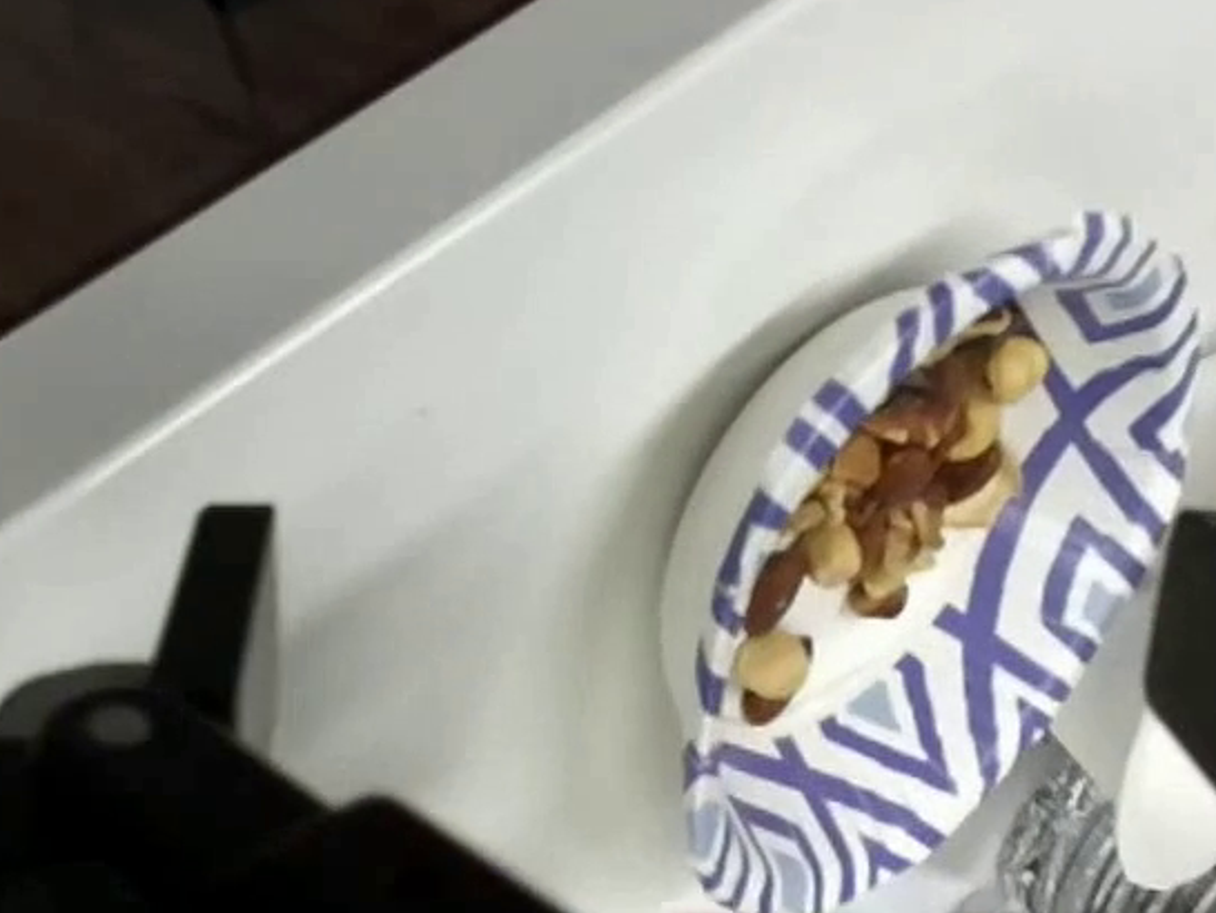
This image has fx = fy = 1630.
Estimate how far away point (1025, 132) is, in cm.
32.5
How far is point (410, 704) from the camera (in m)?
0.288
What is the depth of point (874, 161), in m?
0.299
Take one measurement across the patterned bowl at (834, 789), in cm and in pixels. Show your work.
Actual span ≈ 14.0 cm
Opposite edges: (702, 882), (1111, 216)
Apparent span = √((1111 − 702)² + (882 − 216)²) = 782 px
